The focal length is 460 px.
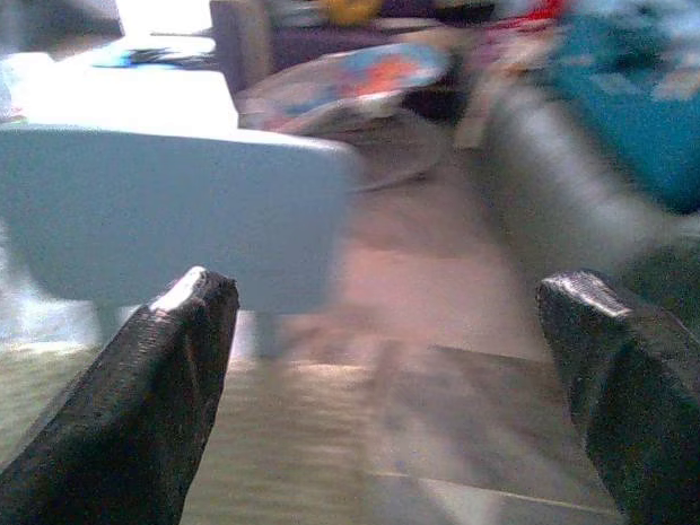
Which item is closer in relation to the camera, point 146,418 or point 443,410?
point 146,418

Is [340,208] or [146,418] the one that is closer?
[146,418]

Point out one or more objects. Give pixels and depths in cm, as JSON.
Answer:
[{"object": "sofa", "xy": [579, 182], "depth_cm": 81.9}]

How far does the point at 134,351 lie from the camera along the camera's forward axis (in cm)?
6.7

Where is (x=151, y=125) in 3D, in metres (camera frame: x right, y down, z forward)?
(-0.176, -0.122, 0.408)

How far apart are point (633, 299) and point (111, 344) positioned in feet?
0.286

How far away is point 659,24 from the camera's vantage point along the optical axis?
728 millimetres

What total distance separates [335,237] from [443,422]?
0.589 metres

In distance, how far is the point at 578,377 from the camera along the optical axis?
85 millimetres

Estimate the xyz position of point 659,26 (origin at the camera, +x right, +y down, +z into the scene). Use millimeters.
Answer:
(498, -379, 727)

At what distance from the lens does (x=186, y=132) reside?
401 millimetres

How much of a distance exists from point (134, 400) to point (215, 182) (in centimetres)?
37.7

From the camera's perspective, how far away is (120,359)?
6.5 centimetres

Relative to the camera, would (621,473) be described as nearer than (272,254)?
Yes

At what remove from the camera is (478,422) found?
88.5 cm

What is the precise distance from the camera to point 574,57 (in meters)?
0.952

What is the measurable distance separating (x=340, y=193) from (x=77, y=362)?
334 millimetres

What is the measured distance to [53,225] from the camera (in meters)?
0.443
